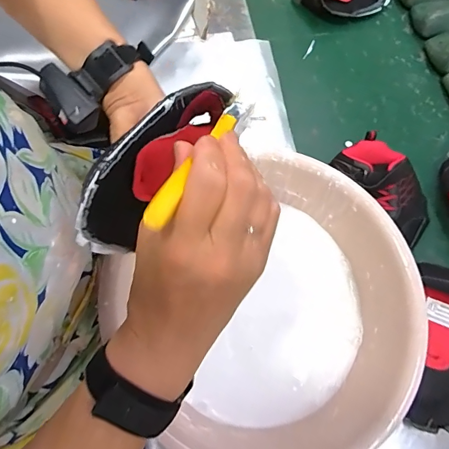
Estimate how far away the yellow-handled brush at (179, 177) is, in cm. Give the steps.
Opposite edges: (243, 103), (146, 228)
Physical span parallel to the image plane ≈ 9.6 cm
Span in pixels = √((243 - 146)² + (228 - 103)²) = 158 px
Focal length ≈ 400 px
Distance from the camera = focal length · physical span / span in pixels = 400 · 9.6 / 158 = 24.3 cm
